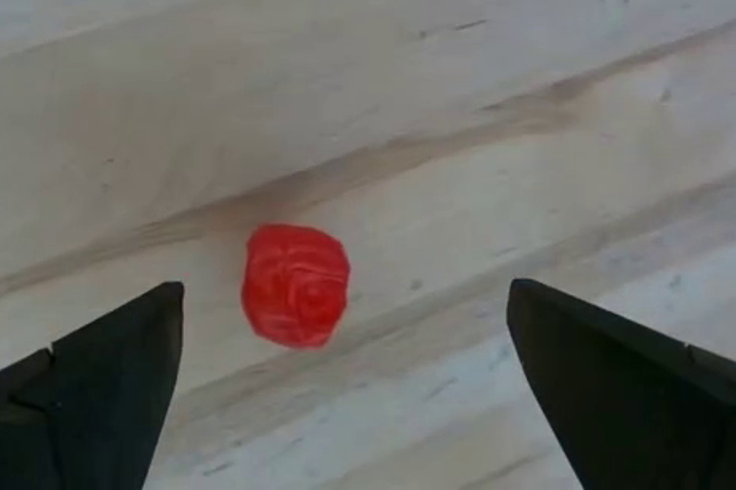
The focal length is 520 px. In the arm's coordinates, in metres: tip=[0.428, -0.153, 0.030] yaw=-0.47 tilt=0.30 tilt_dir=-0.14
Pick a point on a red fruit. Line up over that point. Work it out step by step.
Red fruit: at (296, 286)
Where the gripper would land: (332, 285)
Error right in the picture ≈ -0.008 m
Error up in the picture ≈ 0.000 m
Picture right, in the arm's axes = (cos(yaw), sin(yaw)) = (cos(-0.47), sin(-0.47)) = (0.892, -0.453)
Picture up, in the arm's axes = (-sin(yaw), cos(yaw)) = (0.453, 0.892)
Move = error right × picture right + error up × picture up = -0.008 × (0.892, -0.453) + 0.000 × (0.453, 0.892) = (-0.007, 0.004) m
Target = tip + move = (0.428, -0.153) + (-0.007, 0.004) = (0.421, -0.149) m
Length of the move = √((-0.007)² + 0.004²) = 0.008 m
Lined up to begin with (within 0.02 m)? 0.008 < 0.02, so yes
